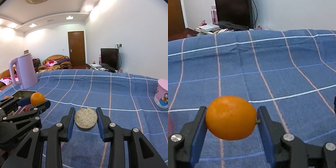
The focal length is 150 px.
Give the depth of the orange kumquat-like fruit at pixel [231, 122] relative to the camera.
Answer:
96 millimetres
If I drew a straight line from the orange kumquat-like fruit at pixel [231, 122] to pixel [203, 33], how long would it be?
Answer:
2224 millimetres
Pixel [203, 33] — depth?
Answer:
2039 millimetres
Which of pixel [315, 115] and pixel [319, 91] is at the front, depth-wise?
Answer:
Pixel [315, 115]
